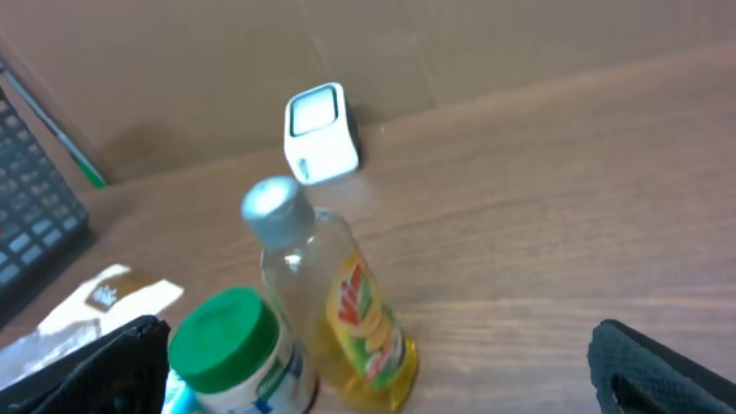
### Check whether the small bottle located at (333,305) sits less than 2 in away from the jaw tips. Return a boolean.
false

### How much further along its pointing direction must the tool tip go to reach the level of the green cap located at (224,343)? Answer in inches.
4.6

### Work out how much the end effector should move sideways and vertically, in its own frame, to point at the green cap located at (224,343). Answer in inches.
3.9 to the left / 4.7 down

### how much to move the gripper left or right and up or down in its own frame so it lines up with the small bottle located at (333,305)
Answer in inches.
1.2 to the left / 3.1 down

